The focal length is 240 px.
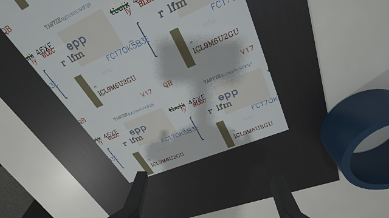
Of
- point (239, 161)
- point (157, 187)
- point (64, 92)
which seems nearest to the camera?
point (64, 92)

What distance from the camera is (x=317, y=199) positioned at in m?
0.331

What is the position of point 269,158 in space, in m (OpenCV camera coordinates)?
(0.090, 0.060, 0.294)

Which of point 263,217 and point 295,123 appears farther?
point 263,217

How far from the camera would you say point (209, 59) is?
23.4 cm

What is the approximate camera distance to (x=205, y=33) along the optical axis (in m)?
0.221

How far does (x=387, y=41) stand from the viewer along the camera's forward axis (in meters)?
0.223

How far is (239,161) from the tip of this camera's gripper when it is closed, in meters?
0.157

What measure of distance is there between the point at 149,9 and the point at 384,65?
0.744 feet

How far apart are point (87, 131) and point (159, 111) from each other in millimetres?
89

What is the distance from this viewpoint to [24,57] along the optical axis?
0.776 feet

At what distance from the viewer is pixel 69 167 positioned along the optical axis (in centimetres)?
31.0

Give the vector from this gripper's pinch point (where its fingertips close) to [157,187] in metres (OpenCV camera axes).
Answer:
(-0.058, 0.060, 0.174)

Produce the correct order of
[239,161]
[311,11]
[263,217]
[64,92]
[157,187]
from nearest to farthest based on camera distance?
[311,11] < [64,92] < [239,161] < [157,187] < [263,217]

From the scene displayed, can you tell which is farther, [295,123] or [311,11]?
[295,123]

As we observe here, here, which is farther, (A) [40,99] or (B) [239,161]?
(B) [239,161]

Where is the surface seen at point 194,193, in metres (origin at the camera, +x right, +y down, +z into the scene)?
(0.000, 0.113, 0.328)

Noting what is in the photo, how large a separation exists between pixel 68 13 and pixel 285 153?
269 mm

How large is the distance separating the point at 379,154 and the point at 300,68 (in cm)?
14.4

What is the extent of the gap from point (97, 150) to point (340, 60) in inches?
11.02

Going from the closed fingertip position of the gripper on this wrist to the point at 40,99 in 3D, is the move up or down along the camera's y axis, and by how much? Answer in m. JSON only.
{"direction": "up", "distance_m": 0.053}

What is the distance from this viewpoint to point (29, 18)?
218 mm

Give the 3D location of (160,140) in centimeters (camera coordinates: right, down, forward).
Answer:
(-3.9, 3.7, 28.4)

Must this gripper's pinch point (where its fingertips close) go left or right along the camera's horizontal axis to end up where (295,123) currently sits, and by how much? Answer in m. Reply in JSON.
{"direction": "right", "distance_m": 0.102}

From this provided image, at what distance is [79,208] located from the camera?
35.2cm

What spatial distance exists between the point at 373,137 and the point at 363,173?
0.048 metres

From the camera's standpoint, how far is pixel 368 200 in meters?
0.330
